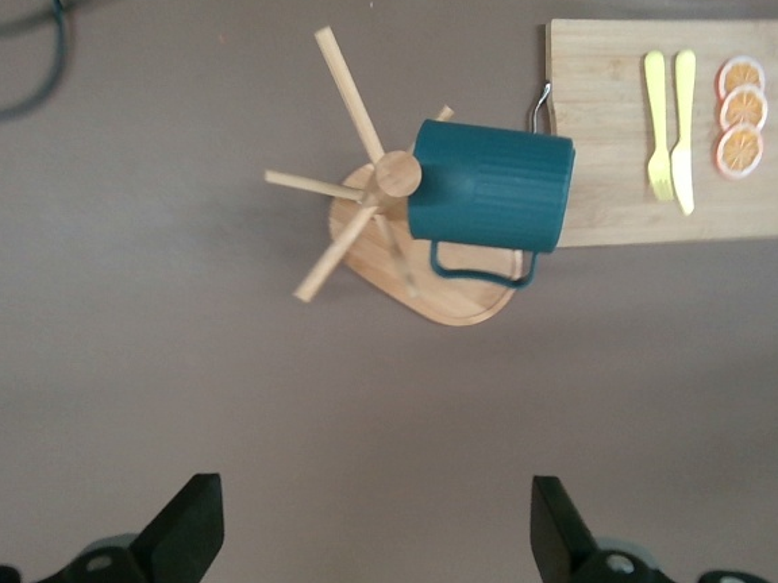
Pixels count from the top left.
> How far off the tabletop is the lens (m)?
0.570 m.
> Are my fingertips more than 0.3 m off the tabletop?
Yes.
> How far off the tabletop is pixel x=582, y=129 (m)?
0.016 m.
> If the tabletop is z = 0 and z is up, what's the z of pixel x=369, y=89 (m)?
0.000 m.
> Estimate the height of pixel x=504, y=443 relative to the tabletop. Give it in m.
0.000 m.
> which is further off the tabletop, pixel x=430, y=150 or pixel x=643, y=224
Pixel x=430, y=150.
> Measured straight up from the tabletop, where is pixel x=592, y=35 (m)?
0.016 m.
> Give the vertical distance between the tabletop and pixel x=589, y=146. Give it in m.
0.017 m.
